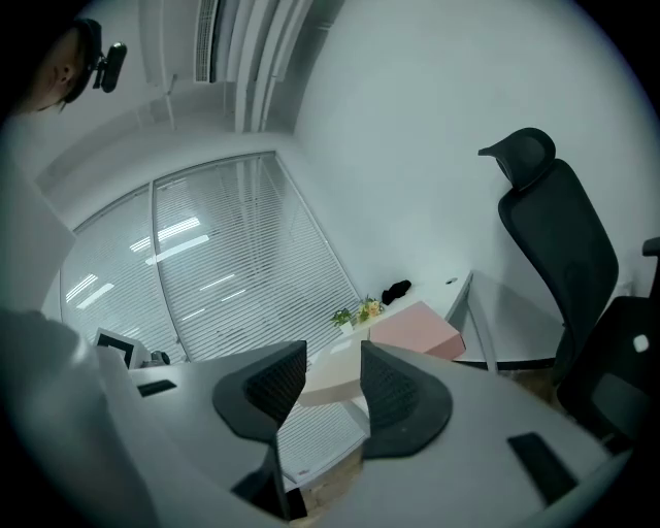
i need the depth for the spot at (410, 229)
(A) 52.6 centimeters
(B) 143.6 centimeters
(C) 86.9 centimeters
C
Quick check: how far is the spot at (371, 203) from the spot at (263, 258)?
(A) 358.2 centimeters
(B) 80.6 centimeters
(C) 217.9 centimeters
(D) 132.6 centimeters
B
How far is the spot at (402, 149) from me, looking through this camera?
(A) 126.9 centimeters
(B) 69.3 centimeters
B
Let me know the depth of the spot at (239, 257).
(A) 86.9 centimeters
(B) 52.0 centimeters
A
